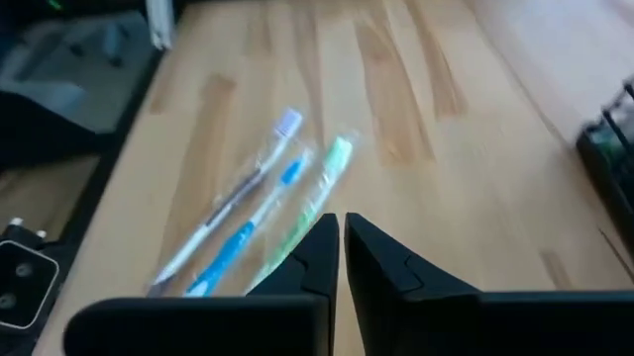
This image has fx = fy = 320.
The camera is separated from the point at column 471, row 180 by 24 cm.
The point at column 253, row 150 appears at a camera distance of 28 cm.
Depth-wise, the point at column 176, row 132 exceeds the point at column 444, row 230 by 9 cm.
